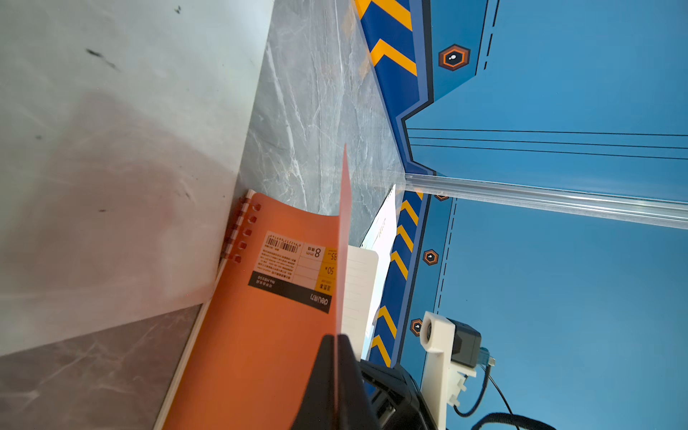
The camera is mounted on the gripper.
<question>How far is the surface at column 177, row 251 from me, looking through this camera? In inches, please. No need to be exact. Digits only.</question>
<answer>6</answer>
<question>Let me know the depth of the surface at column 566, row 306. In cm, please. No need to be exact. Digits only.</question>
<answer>59</answer>
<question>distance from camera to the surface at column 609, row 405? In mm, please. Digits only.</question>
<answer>515</answer>
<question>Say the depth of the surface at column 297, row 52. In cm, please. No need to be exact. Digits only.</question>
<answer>21</answer>
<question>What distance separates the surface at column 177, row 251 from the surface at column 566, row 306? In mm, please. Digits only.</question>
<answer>816</answer>
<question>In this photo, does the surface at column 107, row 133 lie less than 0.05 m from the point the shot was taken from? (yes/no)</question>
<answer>No</answer>
